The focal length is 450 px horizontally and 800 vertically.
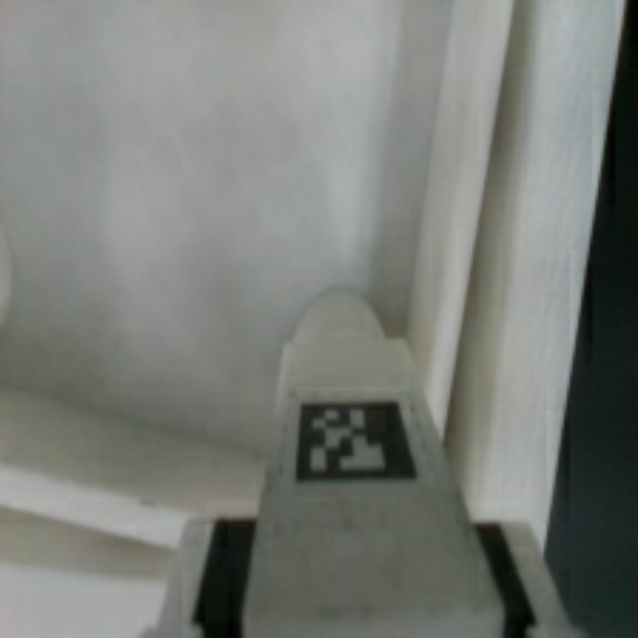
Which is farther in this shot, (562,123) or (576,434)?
(576,434)

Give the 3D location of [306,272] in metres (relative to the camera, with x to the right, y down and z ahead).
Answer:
(-0.005, -0.007, 0.140)

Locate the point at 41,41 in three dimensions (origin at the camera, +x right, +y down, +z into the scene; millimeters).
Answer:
(-78, -42, 124)

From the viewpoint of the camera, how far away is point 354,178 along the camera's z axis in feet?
0.448

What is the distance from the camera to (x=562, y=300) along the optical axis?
0.118 metres

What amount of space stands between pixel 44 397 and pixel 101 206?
0.039 m

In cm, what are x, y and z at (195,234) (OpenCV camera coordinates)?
(-3.9, -1.3, 13.6)

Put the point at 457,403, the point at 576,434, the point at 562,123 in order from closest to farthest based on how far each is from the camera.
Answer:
1. the point at 562,123
2. the point at 457,403
3. the point at 576,434

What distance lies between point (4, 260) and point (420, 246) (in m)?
0.124

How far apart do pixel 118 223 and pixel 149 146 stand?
1.6 centimetres

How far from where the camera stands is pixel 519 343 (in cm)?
11.9

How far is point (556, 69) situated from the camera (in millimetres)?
109

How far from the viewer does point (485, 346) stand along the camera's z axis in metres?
0.124

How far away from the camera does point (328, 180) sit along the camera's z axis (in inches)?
5.36

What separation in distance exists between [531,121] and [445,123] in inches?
1.00

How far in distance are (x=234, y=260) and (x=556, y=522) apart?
12.4 cm

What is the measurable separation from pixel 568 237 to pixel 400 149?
48 mm

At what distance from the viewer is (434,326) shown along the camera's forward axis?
129 millimetres

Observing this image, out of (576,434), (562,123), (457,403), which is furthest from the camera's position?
(576,434)

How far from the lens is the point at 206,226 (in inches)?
5.33

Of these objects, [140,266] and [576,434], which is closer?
[140,266]

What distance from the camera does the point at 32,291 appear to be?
13.4cm
